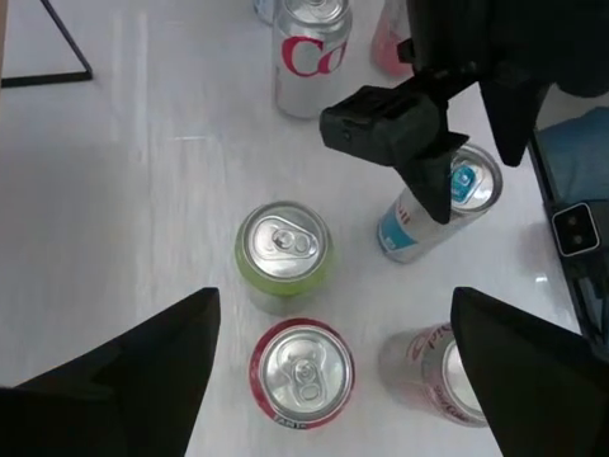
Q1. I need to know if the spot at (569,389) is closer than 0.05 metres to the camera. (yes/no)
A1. No

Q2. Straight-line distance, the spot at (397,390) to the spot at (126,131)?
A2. 0.355 metres

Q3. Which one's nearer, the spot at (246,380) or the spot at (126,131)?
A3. The spot at (246,380)

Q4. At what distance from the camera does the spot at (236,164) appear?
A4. 0.407 metres

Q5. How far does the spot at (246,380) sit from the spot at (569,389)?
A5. 0.310 metres

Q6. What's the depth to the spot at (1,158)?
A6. 0.390 metres

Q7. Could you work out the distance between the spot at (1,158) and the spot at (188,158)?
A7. 0.180 metres

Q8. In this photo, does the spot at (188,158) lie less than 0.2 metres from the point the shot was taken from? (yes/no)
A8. No

